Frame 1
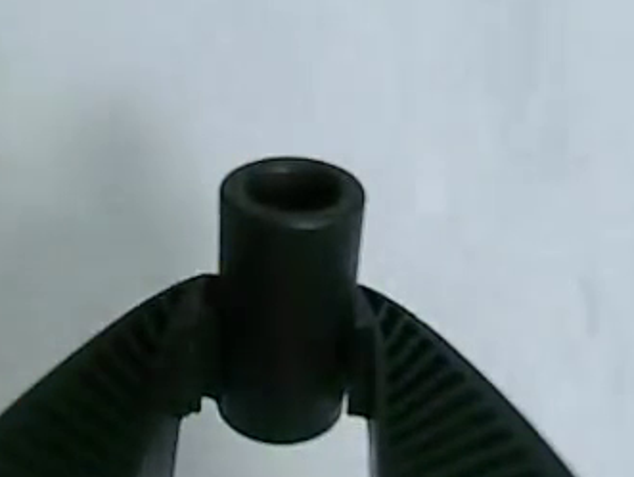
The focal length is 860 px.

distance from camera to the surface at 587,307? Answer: approx. 176mm
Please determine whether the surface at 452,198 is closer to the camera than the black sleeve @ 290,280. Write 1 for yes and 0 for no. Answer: 0
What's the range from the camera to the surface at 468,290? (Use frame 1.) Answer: approx. 177mm
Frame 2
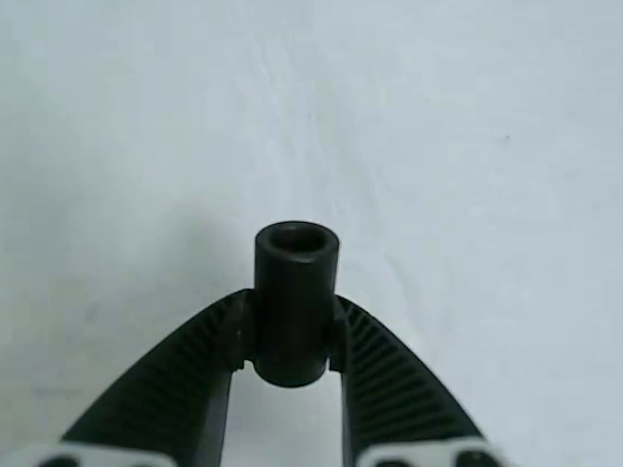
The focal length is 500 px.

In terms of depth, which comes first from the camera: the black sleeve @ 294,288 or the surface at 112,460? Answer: the surface at 112,460
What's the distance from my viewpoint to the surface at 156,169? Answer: approx. 183mm
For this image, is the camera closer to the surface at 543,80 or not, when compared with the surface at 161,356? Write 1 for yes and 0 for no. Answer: 0
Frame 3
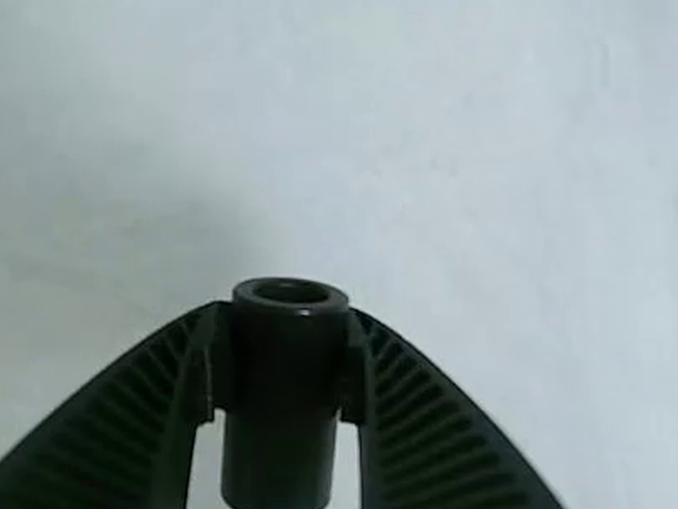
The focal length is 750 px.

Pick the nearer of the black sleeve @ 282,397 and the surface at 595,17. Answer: the black sleeve @ 282,397
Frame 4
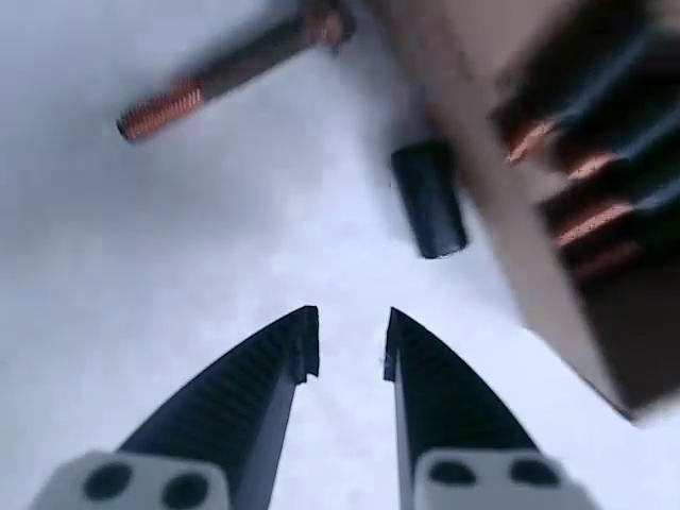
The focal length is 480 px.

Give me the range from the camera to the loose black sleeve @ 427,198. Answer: approx. 144mm
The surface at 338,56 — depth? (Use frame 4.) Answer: approx. 144mm
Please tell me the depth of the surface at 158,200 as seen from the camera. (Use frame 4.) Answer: approx. 149mm
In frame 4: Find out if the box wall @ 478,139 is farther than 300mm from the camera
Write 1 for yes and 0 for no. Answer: 0
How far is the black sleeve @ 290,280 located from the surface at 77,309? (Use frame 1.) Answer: approx. 74mm
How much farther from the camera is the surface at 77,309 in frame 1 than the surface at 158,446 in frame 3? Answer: 84mm
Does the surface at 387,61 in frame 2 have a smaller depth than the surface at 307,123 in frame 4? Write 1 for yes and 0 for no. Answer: 0
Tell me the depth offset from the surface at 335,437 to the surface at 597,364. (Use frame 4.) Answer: approx. -48mm
